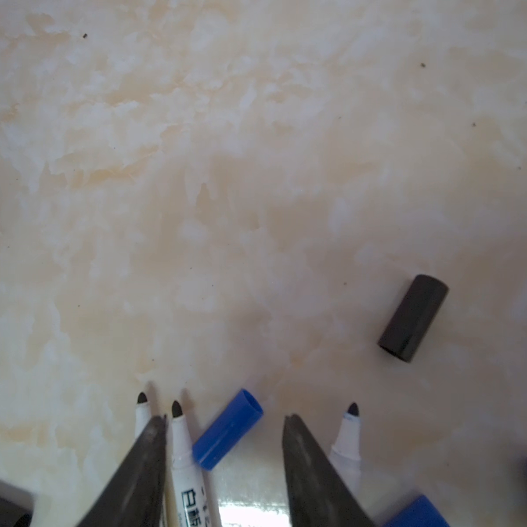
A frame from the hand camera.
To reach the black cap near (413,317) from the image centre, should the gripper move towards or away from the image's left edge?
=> Away from
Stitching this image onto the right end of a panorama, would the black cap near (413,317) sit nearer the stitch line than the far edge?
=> No
